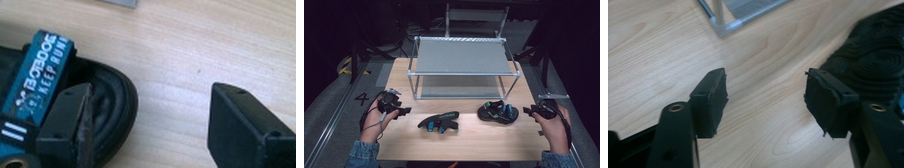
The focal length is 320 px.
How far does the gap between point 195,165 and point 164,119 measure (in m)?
0.034

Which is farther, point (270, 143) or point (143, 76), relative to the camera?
point (143, 76)

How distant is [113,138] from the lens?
0.167m

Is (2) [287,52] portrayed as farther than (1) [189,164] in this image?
Yes

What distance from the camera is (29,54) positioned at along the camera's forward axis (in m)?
0.153

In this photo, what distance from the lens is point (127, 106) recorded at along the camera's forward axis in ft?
0.573

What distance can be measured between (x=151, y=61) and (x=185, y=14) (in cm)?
4.8

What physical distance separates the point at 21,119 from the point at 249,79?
150 mm

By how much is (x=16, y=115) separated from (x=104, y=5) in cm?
12.6

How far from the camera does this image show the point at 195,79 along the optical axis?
0.730 feet

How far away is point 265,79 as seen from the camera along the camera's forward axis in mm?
225

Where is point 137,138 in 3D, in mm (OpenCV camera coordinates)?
(-7, 35, 204)

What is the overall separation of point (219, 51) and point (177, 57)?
0.098 ft

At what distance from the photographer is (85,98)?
0.097m

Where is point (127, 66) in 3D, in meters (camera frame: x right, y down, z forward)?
(-0.015, -0.012, 0.224)

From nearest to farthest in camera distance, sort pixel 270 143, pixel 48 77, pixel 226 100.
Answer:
1. pixel 270 143
2. pixel 226 100
3. pixel 48 77

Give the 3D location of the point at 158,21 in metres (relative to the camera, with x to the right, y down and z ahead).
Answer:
(0.007, -0.046, 0.240)

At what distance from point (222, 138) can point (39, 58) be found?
0.098 metres

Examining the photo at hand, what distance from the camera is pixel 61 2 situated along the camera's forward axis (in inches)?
9.57

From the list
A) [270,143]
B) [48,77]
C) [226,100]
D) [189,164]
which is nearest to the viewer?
[270,143]

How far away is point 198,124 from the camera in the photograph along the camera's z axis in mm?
210

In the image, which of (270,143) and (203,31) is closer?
(270,143)

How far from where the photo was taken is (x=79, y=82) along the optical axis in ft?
0.595
